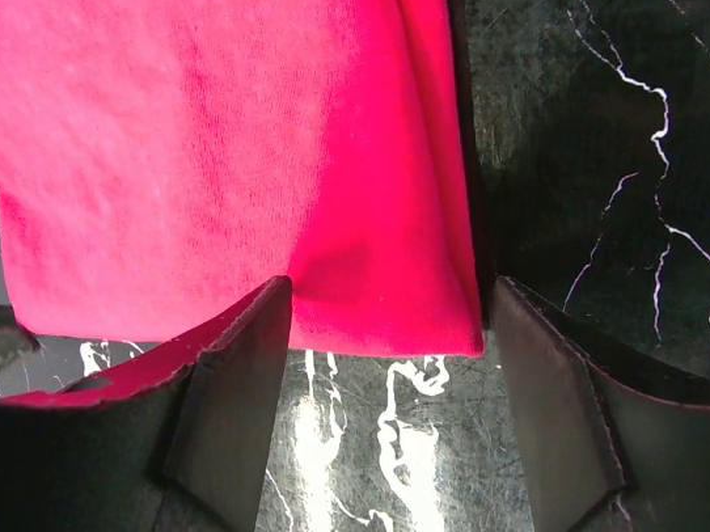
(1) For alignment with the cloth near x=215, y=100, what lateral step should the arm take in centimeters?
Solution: Left 5.3 cm.
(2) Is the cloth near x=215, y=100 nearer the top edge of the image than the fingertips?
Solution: Yes.
